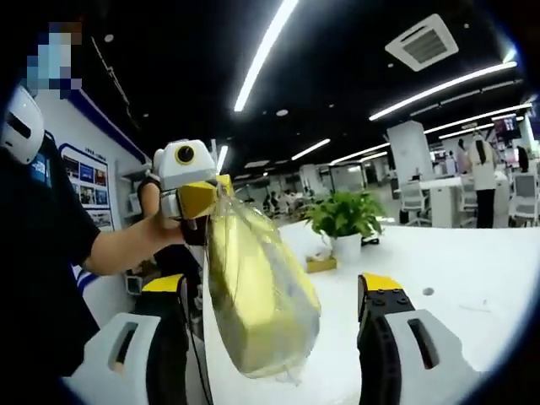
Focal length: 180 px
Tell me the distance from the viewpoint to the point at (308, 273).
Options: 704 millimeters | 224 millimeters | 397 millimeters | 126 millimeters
704 millimeters

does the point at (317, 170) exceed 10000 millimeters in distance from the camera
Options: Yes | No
No

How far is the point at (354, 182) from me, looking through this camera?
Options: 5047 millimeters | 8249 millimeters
5047 millimeters

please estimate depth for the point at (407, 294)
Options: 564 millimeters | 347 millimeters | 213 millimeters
347 millimeters

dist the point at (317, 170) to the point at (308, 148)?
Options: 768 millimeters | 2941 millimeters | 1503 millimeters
768 millimeters

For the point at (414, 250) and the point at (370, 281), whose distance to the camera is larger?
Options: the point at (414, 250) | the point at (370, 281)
the point at (414, 250)

